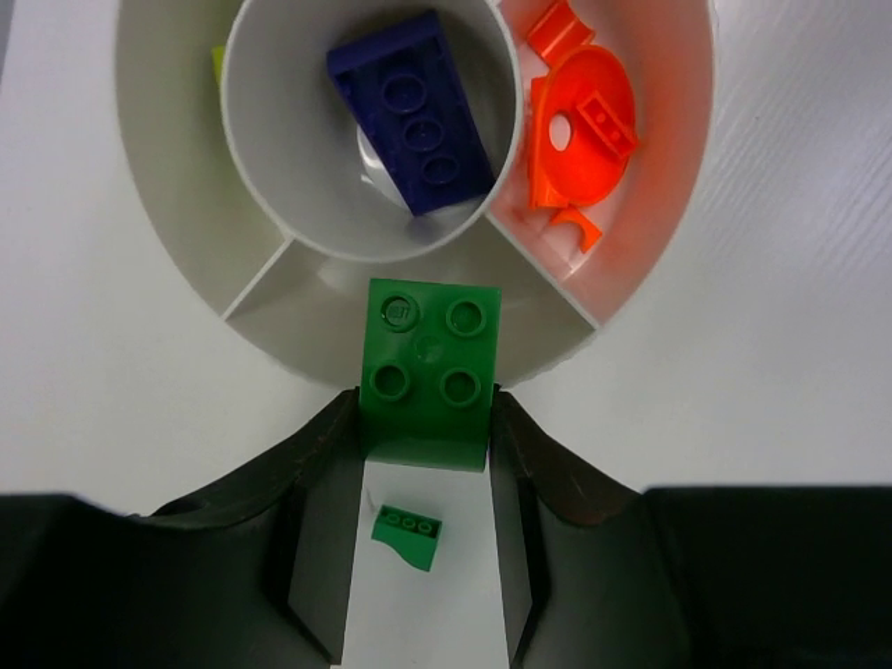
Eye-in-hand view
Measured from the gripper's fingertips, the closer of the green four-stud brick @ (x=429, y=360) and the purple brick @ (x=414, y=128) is the green four-stud brick.
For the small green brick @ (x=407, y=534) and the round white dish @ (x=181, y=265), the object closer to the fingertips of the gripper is the round white dish.
